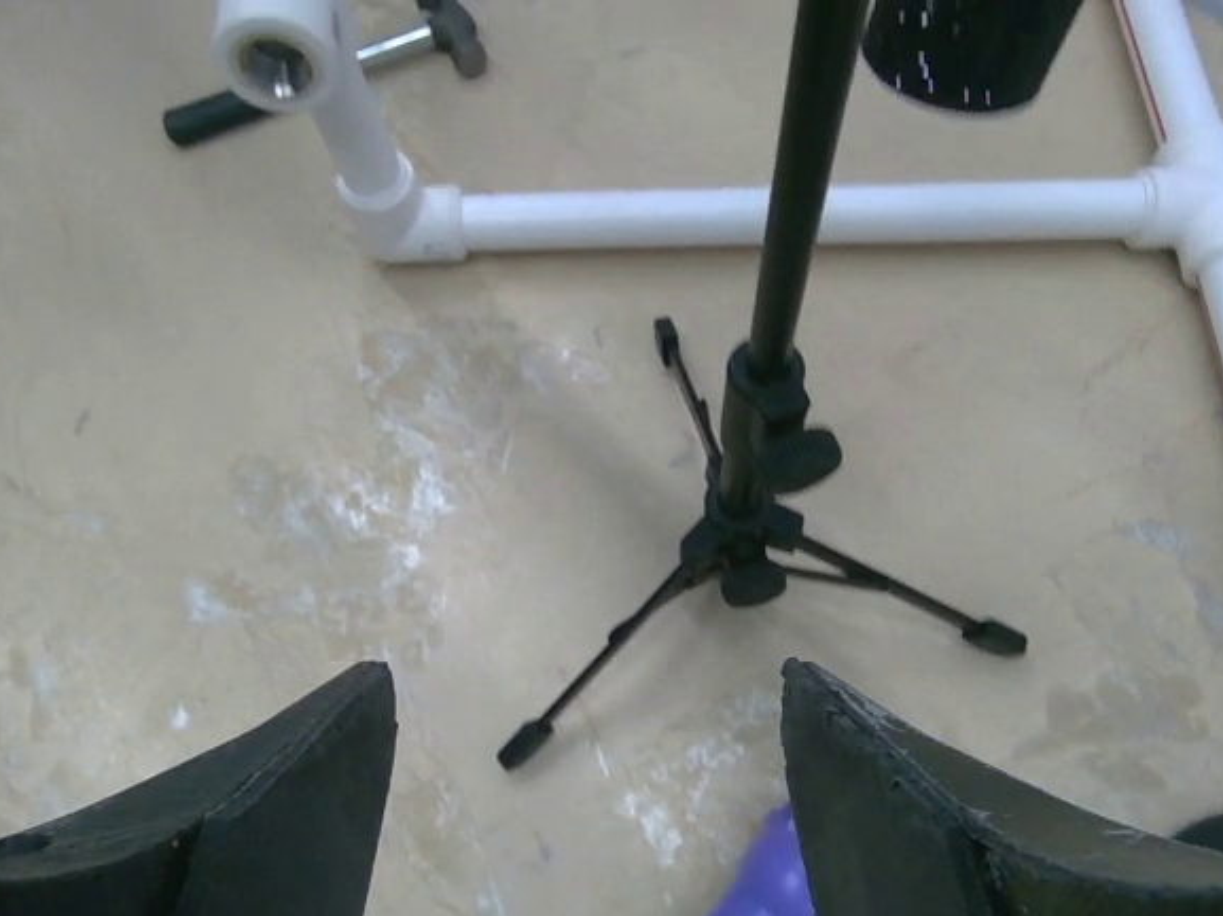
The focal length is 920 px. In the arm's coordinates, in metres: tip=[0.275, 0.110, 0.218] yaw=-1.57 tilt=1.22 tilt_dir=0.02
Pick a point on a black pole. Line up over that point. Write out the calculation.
Black pole: pixel (836, 47)
Spot straight below the gripper: (623, 815)
Error right in the picture ~ 0.041 m
Error up in the picture ~ 0.087 m
Picture right, in the arm's axes = (cos(yaw), sin(yaw)) = (cos(-1.57), sin(-1.57)) = (0.001, -1.000)
Picture up, in the arm's axes = (-sin(yaw), cos(yaw)) = (1.000, 0.001)
Move = error right * picture right + error up * picture up = 0.041 * (0.001, -1.000) + 0.087 * (1.000, 0.001) = (0.087, -0.041) m
New position = tip + move = (0.275, 0.110) + (0.087, -0.041) = (0.362, 0.069) m
Distance to move = sqrt(0.087**2 + (-0.041)**2) = 0.096 m
Lined up already (within 0.02 m)? 0.096 >= 0.02, so no
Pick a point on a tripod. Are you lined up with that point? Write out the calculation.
Tripod: pixel (772, 456)
Spot straight below the gripper: (623, 815)
Error right in the picture ~ 0.041 m
Error up in the picture ~ 0.068 m
Picture right, in the arm's axes = (cos(yaw), sin(yaw)) = (cos(-1.57), sin(-1.57)) = (0.001, -1.000)
Picture up, in the arm's axes = (-sin(yaw), cos(yaw)) = (1.000, 0.001)
Move = error right * picture right + error up * picture up = 0.041 * (0.001, -1.000) + 0.068 * (1.000, 0.001) = (0.068, -0.041) m
New position = tip + move = (0.275, 0.110) + (0.068, -0.041) = (0.343, 0.069) m
Distance to move = sqrt(0.068**2 + (-0.041)**2) = 0.079 m
Lined up (within 0.02 m)? 0.079 >= 0.02, so no
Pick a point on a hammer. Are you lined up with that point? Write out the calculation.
Hammer: pixel (204, 117)
Spot straight below the gripper: (623, 815)
Error right in the picture ~ -0.208 m
Error up in the picture ~ 0.339 m
Picture right, in the arm's axes = (cos(yaw), sin(yaw)) = (cos(-1.57), sin(-1.57)) = (0.001, -1.000)
Picture up, in the arm's axes = (-sin(yaw), cos(yaw)) = (1.000, 0.001)
Move = error right * picture right + error up * picture up = -0.208 * (0.001, -1.000) + 0.339 * (1.000, 0.001) = (0.339, 0.208) m
New position = tip + move = (0.275, 0.110) + (0.339, 0.208) = (0.614, 0.318) m
Distance to move = sqrt(0.339**2 + 0.208**2) = 0.398 m
Lined up (within 0.02 m)? 0.398 >= 0.02, so no
